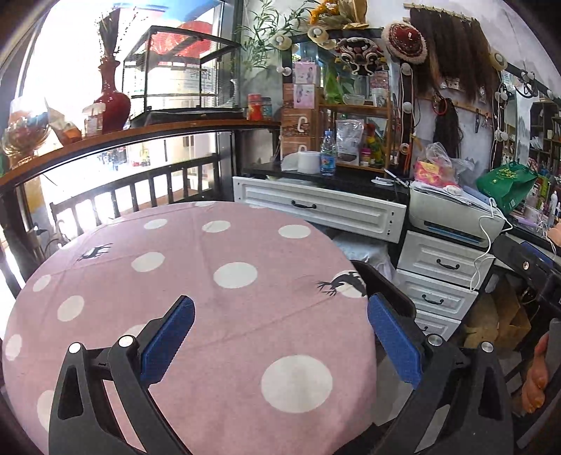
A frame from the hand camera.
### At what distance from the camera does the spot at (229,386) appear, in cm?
17.1 cm

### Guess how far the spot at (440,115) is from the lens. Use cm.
70.4 cm

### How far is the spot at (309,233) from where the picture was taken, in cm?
46.9 cm

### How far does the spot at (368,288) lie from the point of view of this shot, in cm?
62.7 cm

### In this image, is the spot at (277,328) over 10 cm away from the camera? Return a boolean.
True

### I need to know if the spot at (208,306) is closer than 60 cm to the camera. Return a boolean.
True

